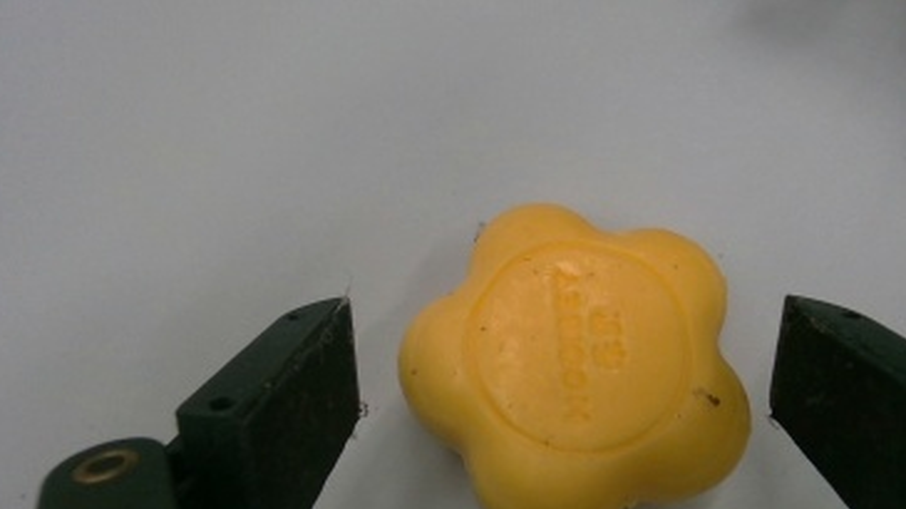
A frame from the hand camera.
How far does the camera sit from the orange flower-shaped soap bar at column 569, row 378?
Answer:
About 9.3 centimeters from the camera.
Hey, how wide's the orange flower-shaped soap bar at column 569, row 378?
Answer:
Looks like 5.9 centimeters.
